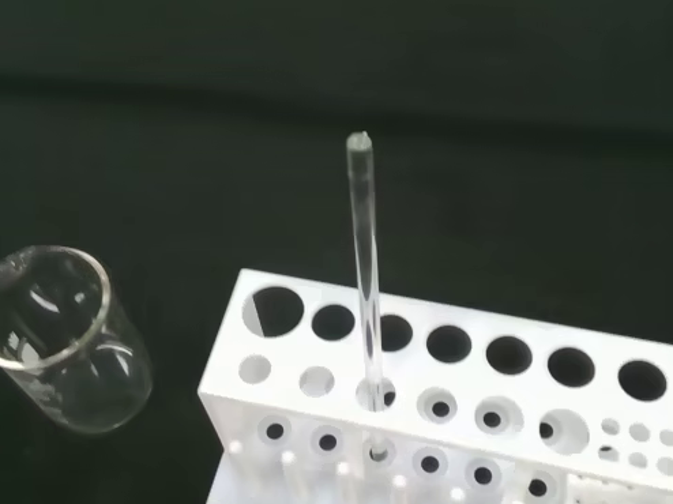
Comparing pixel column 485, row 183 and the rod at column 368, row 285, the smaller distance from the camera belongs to the rod at column 368, row 285.
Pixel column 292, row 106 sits 60 centimetres from the camera.
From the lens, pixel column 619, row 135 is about 57 centimetres away.
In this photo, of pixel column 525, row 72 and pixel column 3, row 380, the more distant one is pixel column 525, row 72.
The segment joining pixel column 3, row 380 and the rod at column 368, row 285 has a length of 28 centimetres.
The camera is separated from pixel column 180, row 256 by 53 centimetres.
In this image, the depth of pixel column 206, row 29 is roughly 65 centimetres.
